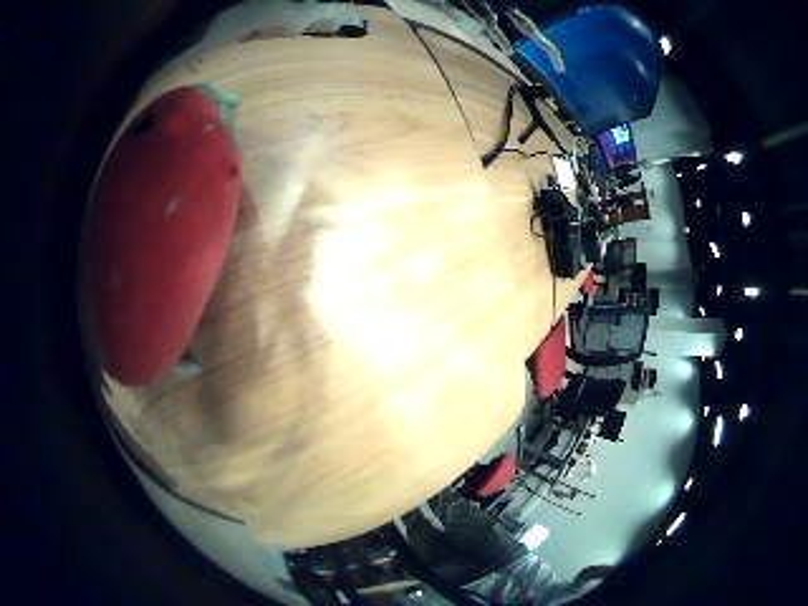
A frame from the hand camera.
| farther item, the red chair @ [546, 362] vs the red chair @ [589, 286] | The red chair @ [589, 286]. |
